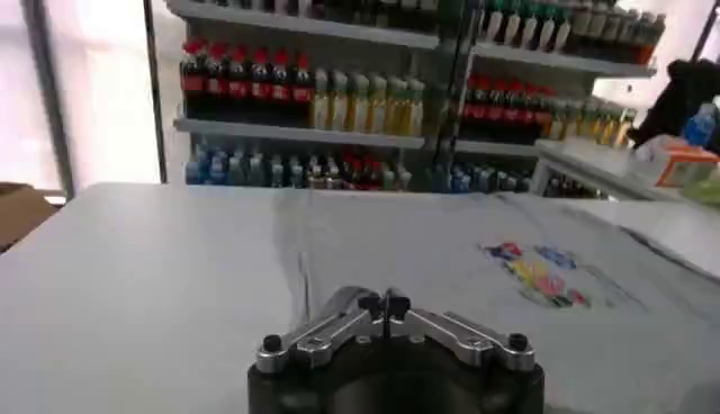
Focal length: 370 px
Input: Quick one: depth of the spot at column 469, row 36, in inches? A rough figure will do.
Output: I'd say 47 in.
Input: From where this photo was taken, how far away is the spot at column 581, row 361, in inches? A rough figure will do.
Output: I'd estimate 13 in.
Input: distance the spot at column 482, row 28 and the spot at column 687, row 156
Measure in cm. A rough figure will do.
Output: Estimated: 79 cm.
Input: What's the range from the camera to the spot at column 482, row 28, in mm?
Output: Approximately 1372 mm.
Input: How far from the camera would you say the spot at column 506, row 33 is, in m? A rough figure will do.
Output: The depth is 1.38 m.
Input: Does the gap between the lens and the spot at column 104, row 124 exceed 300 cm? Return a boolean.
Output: False
